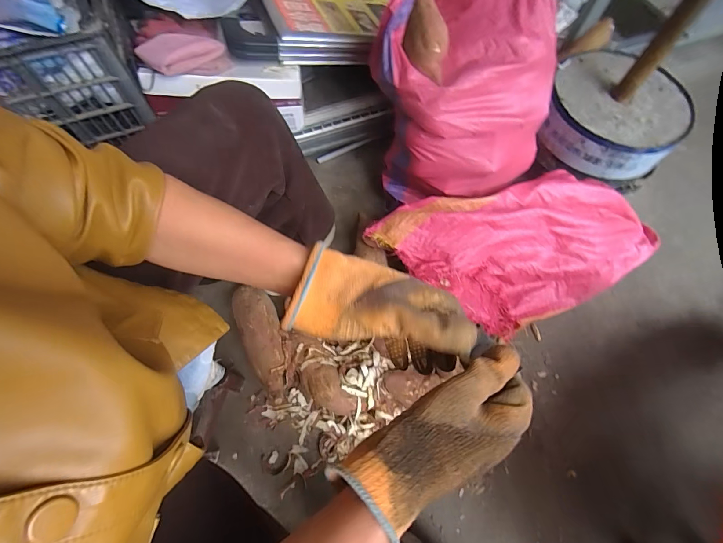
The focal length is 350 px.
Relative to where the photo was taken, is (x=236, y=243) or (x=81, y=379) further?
(x=236, y=243)

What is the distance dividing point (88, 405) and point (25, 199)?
145 mm

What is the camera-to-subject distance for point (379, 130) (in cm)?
94.2

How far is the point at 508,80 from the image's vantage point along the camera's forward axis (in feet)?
2.028

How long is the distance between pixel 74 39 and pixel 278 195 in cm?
44.6

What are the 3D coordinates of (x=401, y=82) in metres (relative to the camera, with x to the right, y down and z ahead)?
(0.071, -0.334, 0.620)

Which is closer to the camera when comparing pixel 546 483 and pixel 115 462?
pixel 115 462

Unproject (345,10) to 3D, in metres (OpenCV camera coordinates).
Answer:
(-0.038, -0.611, 0.821)

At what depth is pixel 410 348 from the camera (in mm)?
378

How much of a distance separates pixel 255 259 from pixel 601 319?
3.061ft

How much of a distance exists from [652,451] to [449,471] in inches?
29.38

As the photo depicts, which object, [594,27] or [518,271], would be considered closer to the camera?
[518,271]

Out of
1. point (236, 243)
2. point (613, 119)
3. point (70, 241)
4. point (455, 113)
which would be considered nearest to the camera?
point (70, 241)

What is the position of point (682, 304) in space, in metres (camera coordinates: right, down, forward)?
(0.804, 0.083, 0.876)

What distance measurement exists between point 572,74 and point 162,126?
1.000 meters

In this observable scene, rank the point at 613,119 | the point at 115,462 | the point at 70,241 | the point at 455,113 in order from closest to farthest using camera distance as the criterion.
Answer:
the point at 115,462 → the point at 70,241 → the point at 455,113 → the point at 613,119

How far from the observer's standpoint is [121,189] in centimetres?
28.2

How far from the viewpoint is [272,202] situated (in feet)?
1.678

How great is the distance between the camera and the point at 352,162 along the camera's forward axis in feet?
3.421

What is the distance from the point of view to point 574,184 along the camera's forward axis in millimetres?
827

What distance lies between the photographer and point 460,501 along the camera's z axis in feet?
2.302

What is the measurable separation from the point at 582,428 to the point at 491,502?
0.259 metres

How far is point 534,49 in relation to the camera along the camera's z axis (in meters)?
0.607
